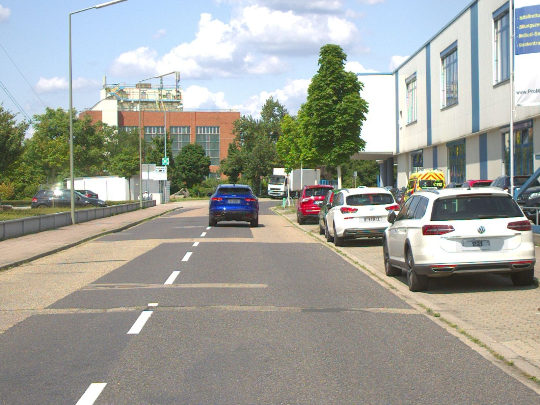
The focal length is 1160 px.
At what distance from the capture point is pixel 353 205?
29.3m

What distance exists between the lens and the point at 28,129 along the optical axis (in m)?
43.9

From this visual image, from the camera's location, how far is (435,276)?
55.5 ft

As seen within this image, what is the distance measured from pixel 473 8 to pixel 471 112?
18.0 ft

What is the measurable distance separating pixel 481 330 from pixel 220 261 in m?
10.9

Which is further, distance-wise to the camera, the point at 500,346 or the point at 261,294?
the point at 261,294

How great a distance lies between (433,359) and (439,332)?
1905 millimetres

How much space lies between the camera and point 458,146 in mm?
68951

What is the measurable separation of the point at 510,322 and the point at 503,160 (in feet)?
142

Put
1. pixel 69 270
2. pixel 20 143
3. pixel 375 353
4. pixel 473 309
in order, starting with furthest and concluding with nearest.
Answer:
pixel 20 143, pixel 69 270, pixel 473 309, pixel 375 353

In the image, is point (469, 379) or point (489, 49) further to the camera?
point (489, 49)

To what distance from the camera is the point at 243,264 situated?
72.3 ft

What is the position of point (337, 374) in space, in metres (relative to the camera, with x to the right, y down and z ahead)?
(0.55, 1.39, 9.44)

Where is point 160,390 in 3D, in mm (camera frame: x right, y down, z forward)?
(-800, 1369, 8473)

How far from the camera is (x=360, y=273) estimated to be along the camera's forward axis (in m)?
20.4

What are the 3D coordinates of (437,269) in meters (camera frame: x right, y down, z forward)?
(2.35, 0.93, 16.29)

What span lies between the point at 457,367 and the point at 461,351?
0.92 meters

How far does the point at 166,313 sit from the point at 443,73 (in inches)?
2365

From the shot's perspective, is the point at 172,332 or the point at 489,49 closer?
the point at 172,332

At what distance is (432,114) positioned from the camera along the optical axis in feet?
253

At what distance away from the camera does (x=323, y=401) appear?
8142 mm

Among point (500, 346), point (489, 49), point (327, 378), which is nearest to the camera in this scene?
point (327, 378)

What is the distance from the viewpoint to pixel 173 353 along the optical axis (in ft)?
34.1
